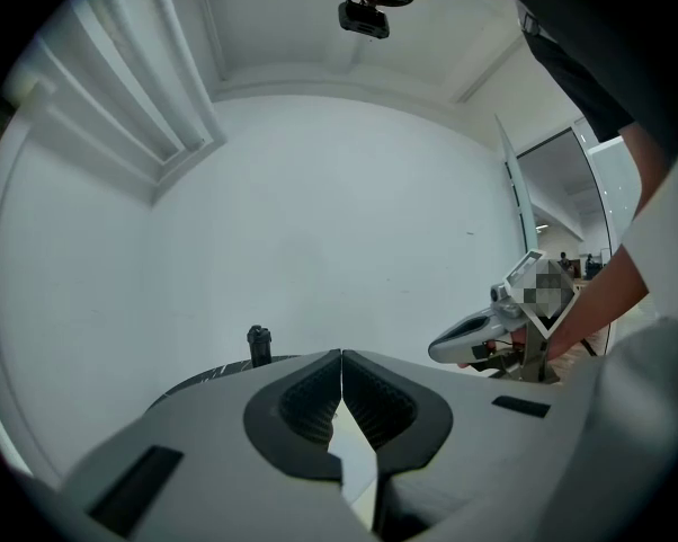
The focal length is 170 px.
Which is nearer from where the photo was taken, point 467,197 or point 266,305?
point 266,305

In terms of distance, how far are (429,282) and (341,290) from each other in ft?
1.93

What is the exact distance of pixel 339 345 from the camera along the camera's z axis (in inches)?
36.82

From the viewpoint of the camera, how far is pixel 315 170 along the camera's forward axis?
3.171ft

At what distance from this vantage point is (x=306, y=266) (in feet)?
3.07

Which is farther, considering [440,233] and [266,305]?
[440,233]

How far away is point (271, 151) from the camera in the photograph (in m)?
0.94

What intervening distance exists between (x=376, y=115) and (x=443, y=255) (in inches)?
47.22

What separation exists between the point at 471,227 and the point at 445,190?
0.35 metres

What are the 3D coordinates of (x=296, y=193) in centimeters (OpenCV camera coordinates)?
(-25.1, -46.2, 94.5)

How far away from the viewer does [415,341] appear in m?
1.01

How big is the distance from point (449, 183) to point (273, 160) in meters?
1.30

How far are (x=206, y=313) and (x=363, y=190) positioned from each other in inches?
47.41

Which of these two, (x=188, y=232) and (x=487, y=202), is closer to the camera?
(x=188, y=232)

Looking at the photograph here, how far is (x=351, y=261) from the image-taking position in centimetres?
97.2

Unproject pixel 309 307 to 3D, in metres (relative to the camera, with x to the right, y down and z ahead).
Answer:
(-0.166, 0.200, 0.925)

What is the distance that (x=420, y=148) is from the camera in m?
1.09

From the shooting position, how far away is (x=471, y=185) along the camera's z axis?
3.762 feet

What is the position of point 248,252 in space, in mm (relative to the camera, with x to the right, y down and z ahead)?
(-511, -102, 893)

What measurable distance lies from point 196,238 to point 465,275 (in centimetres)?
182.9

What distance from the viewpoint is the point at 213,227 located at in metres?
0.87
